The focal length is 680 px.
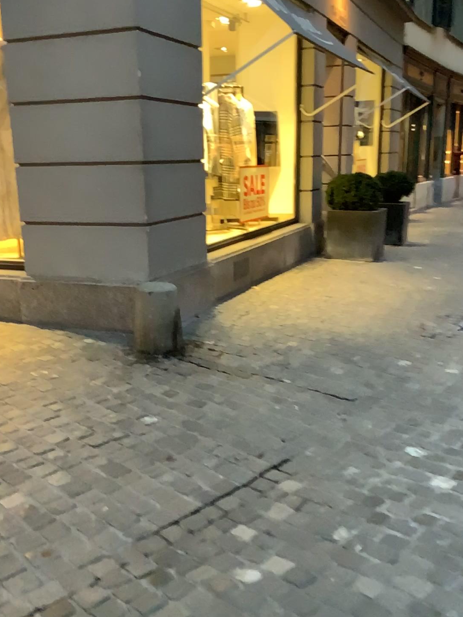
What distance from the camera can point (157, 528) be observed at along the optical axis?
94.8 inches

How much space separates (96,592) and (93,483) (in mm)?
713

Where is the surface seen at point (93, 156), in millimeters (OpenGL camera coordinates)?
(-930, 1026, -4588)

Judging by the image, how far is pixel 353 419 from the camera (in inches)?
133

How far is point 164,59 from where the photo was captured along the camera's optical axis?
15.1 feet

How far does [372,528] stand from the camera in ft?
7.77

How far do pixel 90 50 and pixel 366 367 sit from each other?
2.70 m

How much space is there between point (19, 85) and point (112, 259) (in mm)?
1332

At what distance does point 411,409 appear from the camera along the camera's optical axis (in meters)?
3.49

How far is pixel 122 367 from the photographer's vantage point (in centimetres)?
410

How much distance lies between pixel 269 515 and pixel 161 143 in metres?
2.97

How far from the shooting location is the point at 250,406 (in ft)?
11.7

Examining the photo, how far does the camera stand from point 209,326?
4.96 meters

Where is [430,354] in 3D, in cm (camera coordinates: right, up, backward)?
(127, -30, -436)

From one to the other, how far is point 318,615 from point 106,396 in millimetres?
2009

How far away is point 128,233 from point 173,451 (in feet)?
6.79

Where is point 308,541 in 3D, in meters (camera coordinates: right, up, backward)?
(0.26, -0.79, -2.30)

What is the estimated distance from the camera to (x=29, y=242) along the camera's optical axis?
194 inches
